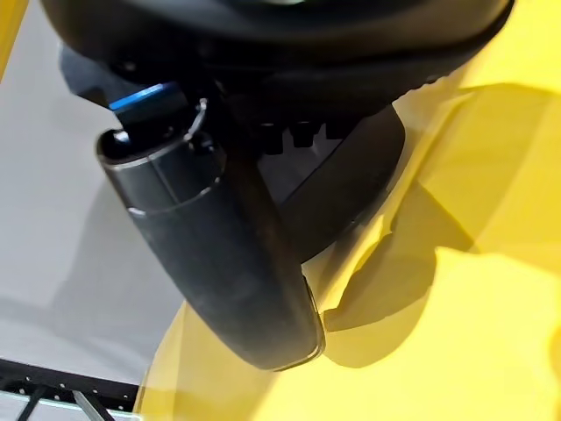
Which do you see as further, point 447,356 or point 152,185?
point 447,356

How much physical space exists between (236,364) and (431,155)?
18.9 centimetres

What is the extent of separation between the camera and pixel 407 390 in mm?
93

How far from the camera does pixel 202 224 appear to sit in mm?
55

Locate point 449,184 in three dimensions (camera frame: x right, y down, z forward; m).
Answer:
(0.069, -0.014, 0.109)

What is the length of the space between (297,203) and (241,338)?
2.32 inches

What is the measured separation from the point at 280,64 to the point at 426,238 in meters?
0.092

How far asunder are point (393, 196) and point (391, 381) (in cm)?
7.8

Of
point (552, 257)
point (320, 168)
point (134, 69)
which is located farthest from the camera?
point (320, 168)

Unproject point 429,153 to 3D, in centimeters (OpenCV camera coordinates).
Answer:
(6.8, -3.0, 12.2)

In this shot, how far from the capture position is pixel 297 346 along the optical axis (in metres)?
0.082

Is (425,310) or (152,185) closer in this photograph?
(152,185)

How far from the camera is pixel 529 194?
86mm

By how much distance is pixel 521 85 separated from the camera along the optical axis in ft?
0.330

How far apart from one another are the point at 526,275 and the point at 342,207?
67 millimetres

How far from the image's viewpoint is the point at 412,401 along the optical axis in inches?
3.57

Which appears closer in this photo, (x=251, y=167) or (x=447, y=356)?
(x=251, y=167)

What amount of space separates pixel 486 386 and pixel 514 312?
23mm

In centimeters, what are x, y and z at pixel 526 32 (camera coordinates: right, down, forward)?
(10.1, -7.6, 10.6)

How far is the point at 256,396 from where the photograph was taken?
16.3 cm

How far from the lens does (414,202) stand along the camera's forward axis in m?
0.118

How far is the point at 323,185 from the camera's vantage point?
114 millimetres

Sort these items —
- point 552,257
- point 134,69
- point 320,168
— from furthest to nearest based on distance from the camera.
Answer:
point 320,168 → point 552,257 → point 134,69
